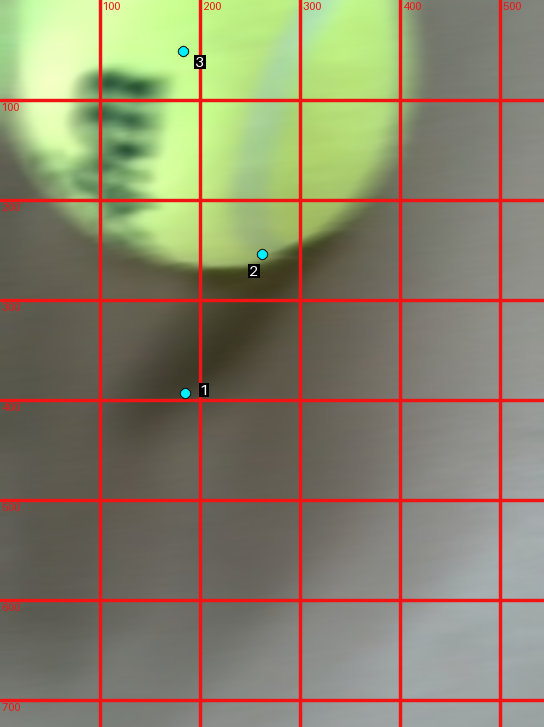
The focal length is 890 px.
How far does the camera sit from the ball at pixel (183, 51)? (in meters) 0.123
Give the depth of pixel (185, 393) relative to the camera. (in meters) 0.180
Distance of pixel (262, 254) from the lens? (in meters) 0.153
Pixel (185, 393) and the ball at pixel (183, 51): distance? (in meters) 0.076
